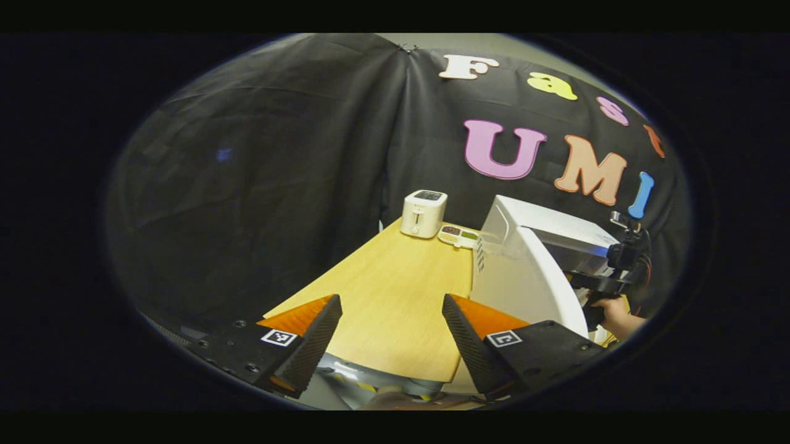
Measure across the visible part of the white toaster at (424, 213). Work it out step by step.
Real size ≈ 13.3 cm
Opposite edges: (403, 209), (442, 218)
Size in pixels = √((442 - 403)² + (218 - 209)²) = 40 px
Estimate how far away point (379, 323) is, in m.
0.310
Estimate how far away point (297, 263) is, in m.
0.591
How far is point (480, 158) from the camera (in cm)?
67.3
